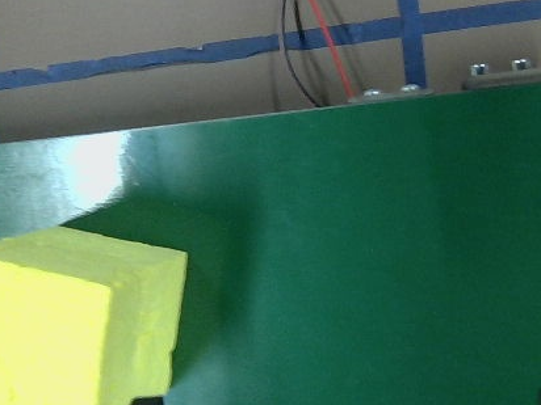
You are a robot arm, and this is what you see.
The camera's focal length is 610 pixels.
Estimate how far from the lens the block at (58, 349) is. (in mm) 210
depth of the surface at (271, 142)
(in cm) 23.9
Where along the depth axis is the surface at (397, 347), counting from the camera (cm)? 23.6
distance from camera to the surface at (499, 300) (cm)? 22.5
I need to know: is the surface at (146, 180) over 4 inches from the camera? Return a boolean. True
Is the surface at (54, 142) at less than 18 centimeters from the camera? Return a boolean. False
